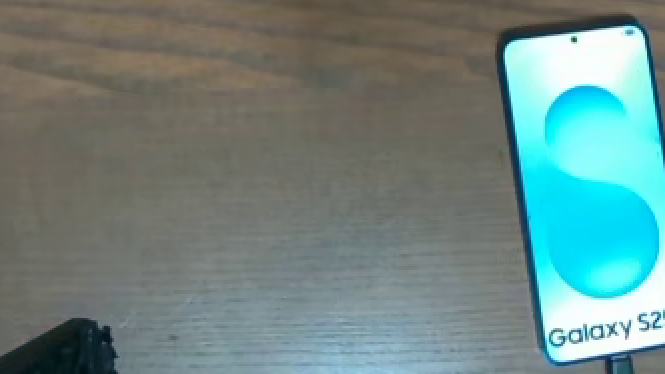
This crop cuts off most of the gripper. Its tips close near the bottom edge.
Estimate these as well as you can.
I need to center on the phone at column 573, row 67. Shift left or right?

Right, judging by the image.

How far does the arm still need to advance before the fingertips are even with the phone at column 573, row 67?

Approx. 22.3 centimetres.

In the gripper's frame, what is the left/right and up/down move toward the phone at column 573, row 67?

Go 8.2 centimetres to the right and 3.9 centimetres down.

